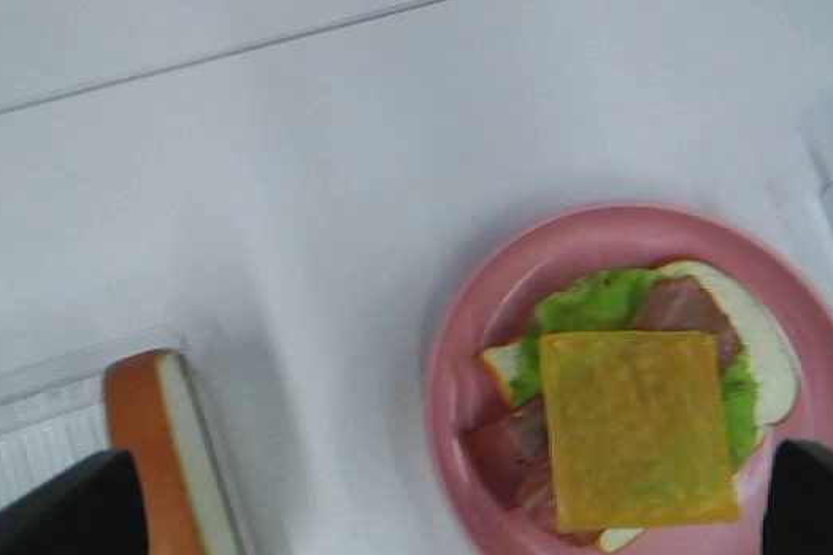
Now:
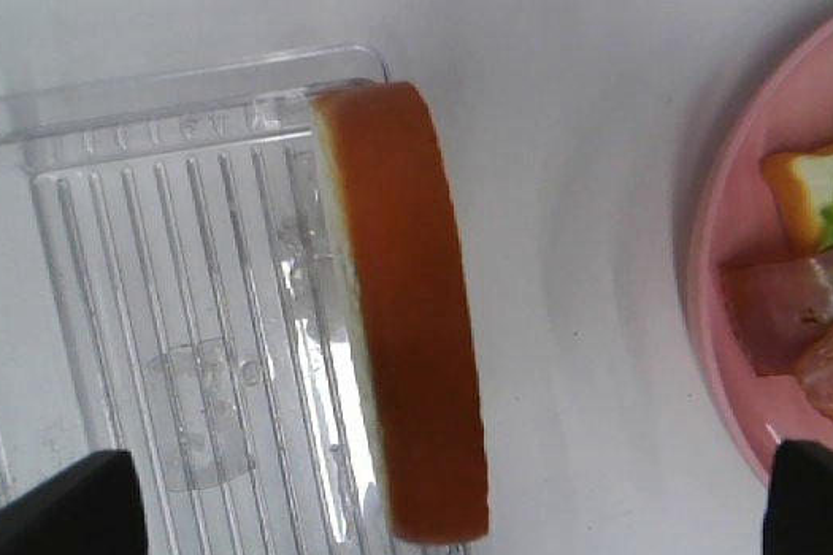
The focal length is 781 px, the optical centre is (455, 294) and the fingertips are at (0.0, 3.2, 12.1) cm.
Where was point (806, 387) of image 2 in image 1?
[529, 511]
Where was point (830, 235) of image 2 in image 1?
[518, 398]
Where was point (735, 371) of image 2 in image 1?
[484, 510]
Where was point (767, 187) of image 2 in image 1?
[484, 374]
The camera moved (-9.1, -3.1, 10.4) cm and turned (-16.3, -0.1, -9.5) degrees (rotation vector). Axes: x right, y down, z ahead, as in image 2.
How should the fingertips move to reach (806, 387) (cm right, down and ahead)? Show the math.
In image 1: (529, 511)
Lens distortion: small
Without the rotation = (529, 511) rotated by (16.3, 0.1, 9.5) degrees = (510, 293)
Parallax in x = 510 - 806 = -296 px
Pixels from centre = 510 - 455 = 55 px
Depth = (focal length * move right - pixels from centre * move ahead) / parallax = (781 * (-9.1) - 55 * 10.4) / (-296) = (-7107.1 - 572) / (-296) = -7679.1 / (-296) = 25.9 cm
Right of the camera ≈ 11.5 cm
Down from the camera ≈ 3.0 cm
From the fingertips = (right, down, depth) - fingertips = (11.5, 3.0, 25.9) - (0.0, 3.2, 12.1) = (11.5, -0.2, 13.8) cm
Would the fingertips close on that exact spot? no
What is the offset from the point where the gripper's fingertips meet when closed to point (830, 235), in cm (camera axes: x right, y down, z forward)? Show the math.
In image 1: (518, 398)
Lens distortion: small
Without the rotation = (518, 398) rotated by (16.3, 0.1, 9.5) degrees = (520, 184)
Parallax in x = 520 - 830 = -310 px
Pixels from centre = 520 - 455 = 65 px
Depth = (focal length * move right - pixels from centre * move ahead) / parallax = (781 * (-9.1) - 65 * 10.4) / (-310) = (-7107.1 - 676) / (-310) = -7783.1 / (-310) = 25.1 cm
Right of the camera ≈ 11.9 cm
Down from the camera ≈ -1.9 cm
From the fingertips = (right, down, depth) - fingertips = (11.9, -1.9, 25.1) - (0.0, 3.2, 12.1) = (11.9, -5.1, 13.0) cm
Would the fingertips close on that exact spot? no
